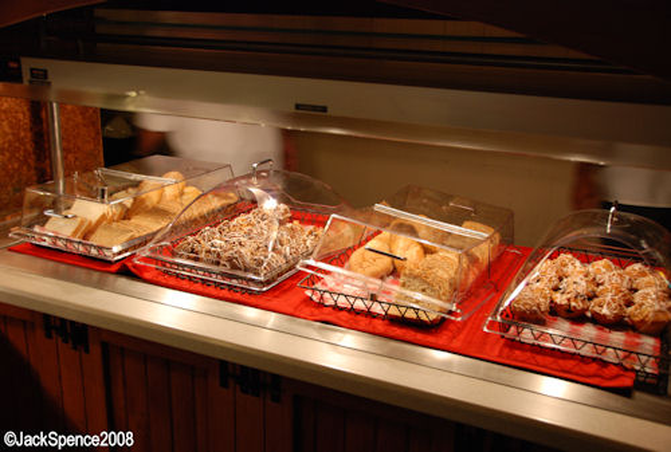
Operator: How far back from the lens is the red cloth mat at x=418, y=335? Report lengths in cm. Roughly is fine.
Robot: 216
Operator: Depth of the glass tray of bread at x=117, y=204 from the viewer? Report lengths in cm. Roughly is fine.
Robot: 262
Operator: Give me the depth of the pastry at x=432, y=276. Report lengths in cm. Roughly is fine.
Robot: 221
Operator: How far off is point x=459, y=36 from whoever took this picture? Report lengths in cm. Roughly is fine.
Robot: 253
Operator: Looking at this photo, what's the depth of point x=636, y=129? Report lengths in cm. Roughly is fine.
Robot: 195
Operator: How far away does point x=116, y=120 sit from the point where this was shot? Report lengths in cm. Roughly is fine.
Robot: 313
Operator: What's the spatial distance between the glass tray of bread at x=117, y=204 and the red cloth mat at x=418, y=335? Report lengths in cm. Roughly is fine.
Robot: 99
